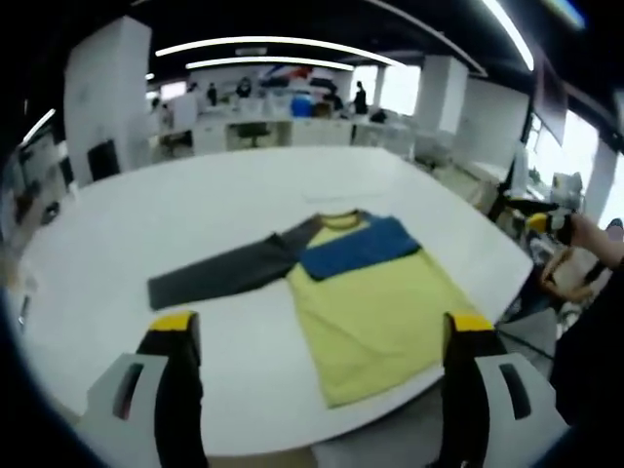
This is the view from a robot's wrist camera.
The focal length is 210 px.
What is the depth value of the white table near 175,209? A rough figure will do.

53 centimeters

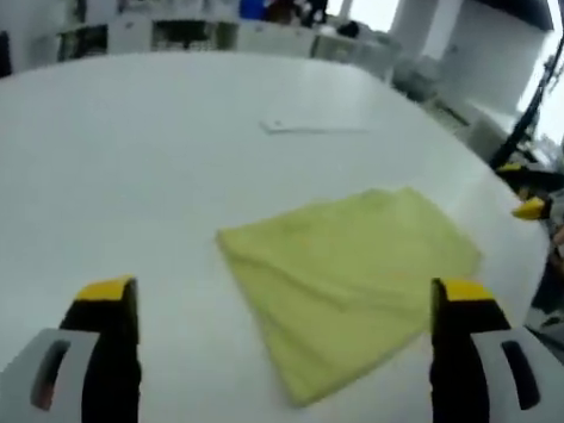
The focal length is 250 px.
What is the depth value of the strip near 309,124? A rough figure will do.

54 centimeters

